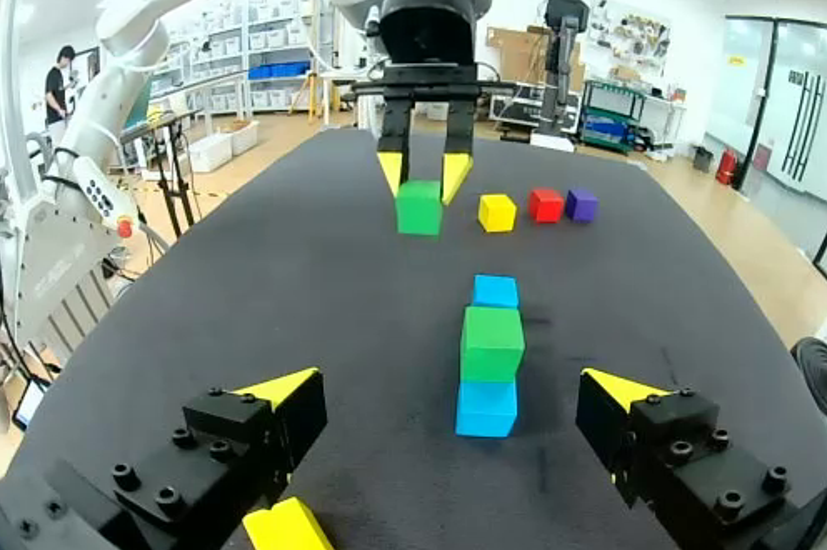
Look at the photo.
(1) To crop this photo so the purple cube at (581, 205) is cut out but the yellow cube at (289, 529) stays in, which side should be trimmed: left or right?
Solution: Right
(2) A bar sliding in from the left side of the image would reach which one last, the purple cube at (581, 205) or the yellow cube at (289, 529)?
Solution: The purple cube
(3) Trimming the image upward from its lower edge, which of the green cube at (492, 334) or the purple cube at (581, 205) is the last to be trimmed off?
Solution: The purple cube
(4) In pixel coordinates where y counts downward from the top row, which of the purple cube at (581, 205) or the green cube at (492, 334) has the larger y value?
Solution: The green cube
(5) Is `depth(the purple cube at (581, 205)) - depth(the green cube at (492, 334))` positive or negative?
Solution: Positive
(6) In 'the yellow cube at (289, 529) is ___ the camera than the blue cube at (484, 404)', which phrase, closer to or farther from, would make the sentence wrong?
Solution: Farther from
